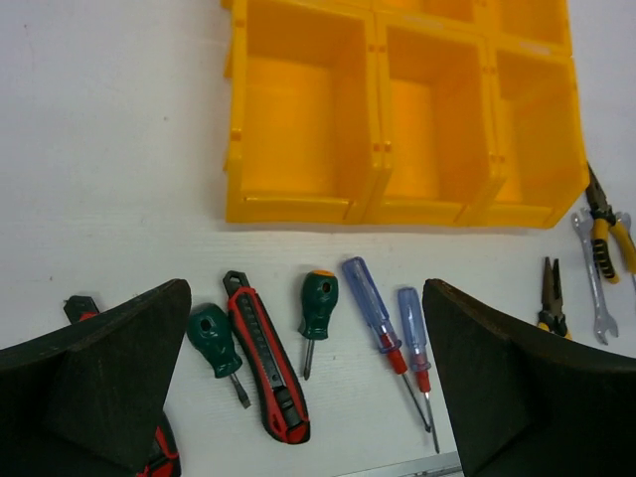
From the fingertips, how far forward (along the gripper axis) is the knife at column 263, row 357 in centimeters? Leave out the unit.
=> 5.0
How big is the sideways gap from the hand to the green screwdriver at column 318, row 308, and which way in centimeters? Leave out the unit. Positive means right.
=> 0.4
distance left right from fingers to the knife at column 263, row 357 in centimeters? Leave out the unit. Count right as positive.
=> -4.2
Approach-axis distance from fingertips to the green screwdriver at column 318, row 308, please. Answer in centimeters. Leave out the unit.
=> 8.6
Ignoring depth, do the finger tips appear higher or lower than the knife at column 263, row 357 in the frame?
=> higher
